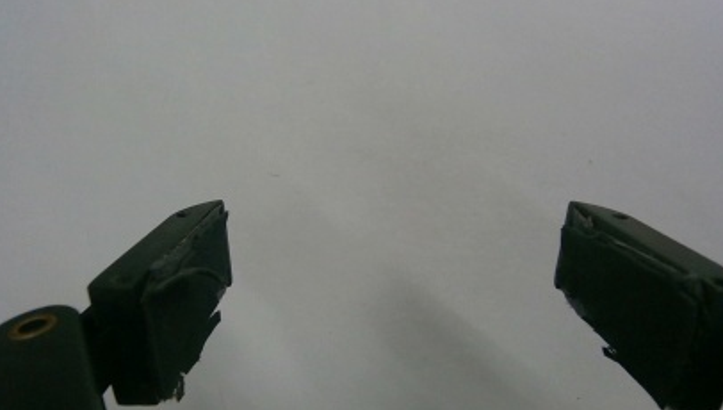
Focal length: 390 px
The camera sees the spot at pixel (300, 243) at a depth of 6 in.
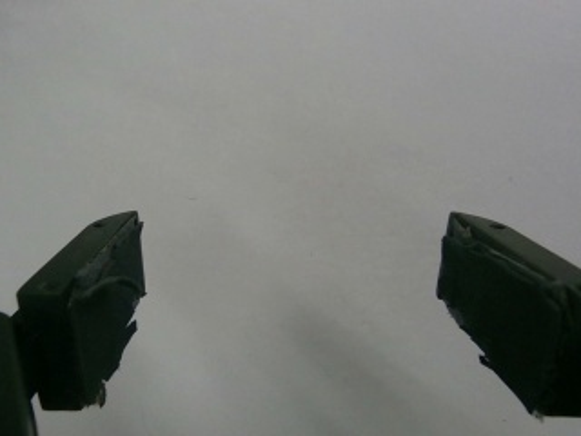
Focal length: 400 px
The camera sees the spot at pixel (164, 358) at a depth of 6 in.
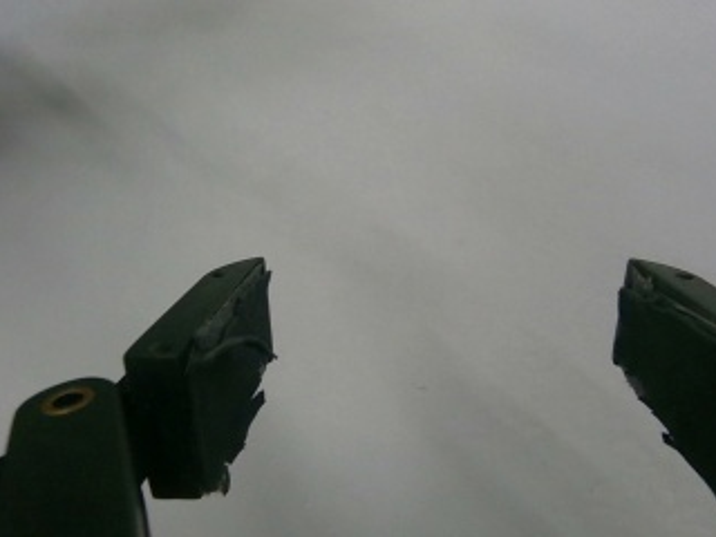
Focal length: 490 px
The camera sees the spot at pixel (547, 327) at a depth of 7 in.
